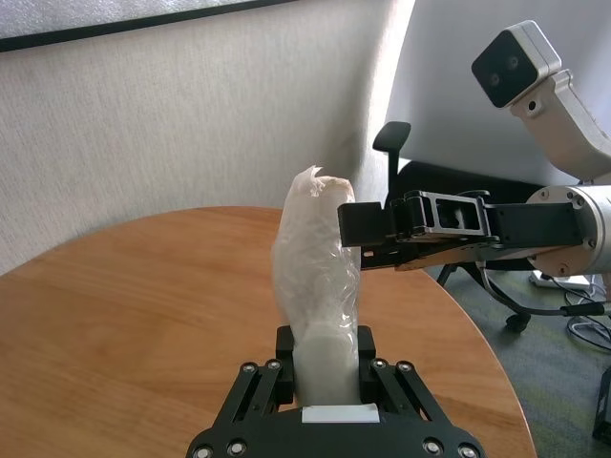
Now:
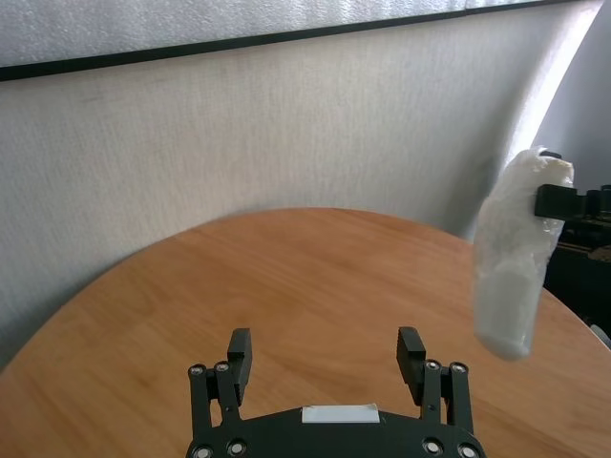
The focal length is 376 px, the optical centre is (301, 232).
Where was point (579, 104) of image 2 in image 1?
[416, 77]
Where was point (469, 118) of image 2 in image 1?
[325, 98]
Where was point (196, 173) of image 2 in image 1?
[22, 195]
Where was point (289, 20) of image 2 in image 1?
[101, 11]
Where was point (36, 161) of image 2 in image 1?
out of view
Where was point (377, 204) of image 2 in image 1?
[250, 194]
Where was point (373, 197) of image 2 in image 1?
[244, 187]
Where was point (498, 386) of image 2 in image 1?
hidden
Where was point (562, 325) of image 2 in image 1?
[413, 283]
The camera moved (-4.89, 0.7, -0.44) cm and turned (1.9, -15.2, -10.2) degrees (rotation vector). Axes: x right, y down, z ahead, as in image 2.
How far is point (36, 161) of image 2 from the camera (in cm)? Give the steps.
Same point in image 1: out of view, so can't triangulate
Depth ≈ 39.7 cm
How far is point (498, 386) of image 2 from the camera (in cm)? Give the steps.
Same point in image 1: hidden, so can't triangulate
Depth ≈ 33.7 cm
